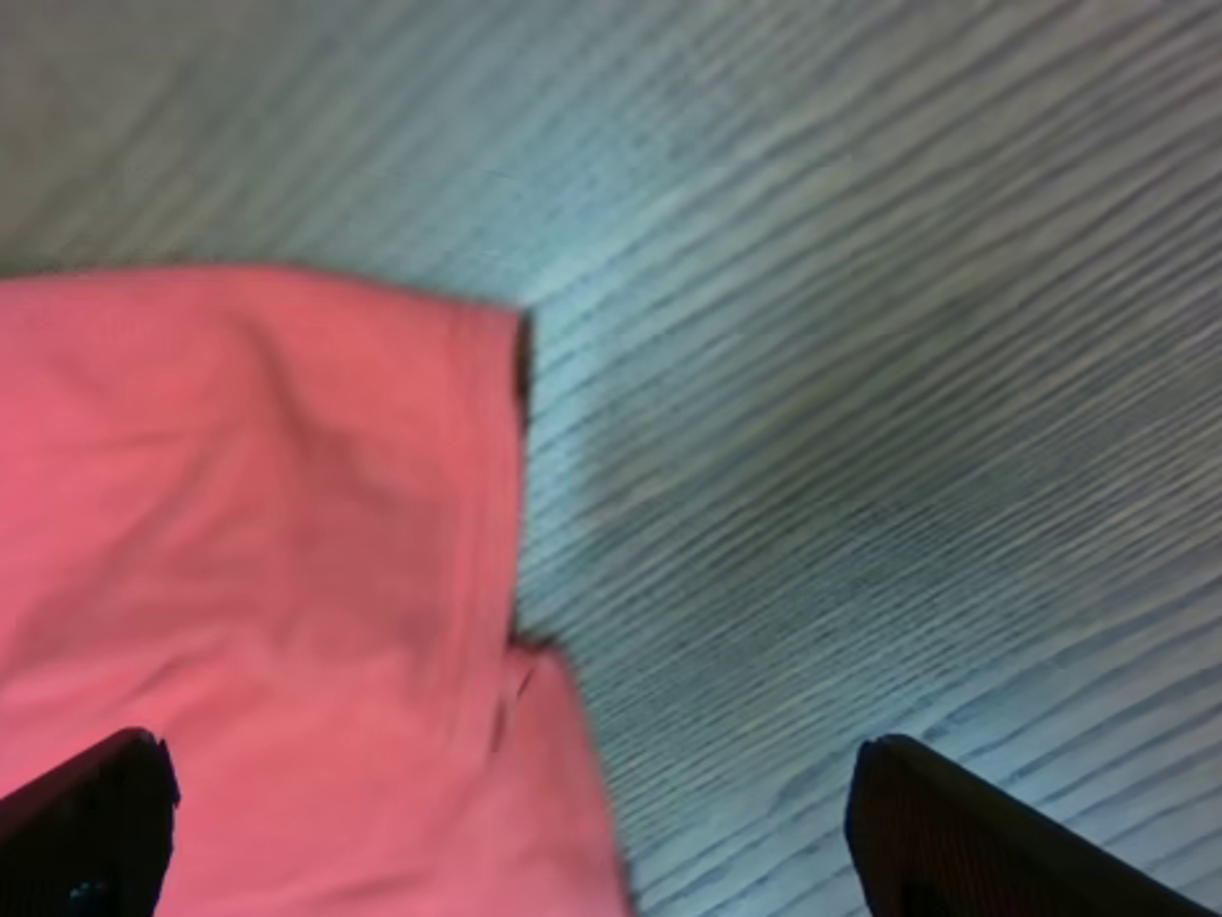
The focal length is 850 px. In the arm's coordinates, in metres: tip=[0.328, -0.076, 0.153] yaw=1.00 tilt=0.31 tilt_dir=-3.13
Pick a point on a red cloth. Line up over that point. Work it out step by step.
Red cloth: pixel (90, 505)
Where the gripper would land: (608, 495)
Gap right in the picture ≈ -0.175 m
Gap up in the picture ≈ -0.011 m
Picture right, in the arm's axes = (cos(yaw), sin(yaw)) = (cos(1.00), sin(1.00)) = (0.540, 0.841)
Picture up, in the arm's axes = (-sin(yaw), cos(yaw)) = (-0.841, 0.540)
Move = gap right * picture right + gap up * picture up = -0.175 * (0.540, 0.841) + (-0.011) * (-0.841, 0.540) = (-0.085, -0.153) m
New position = tip + move = (0.328, -0.076) + (-0.085, -0.153) = (0.243, -0.229) m
Distance to move = sqrt((-0.085)^2 + (-0.153)^2) = 0.175 m
Lined up before moving (within 0.02 m)? 0.175 >= 0.02, so no
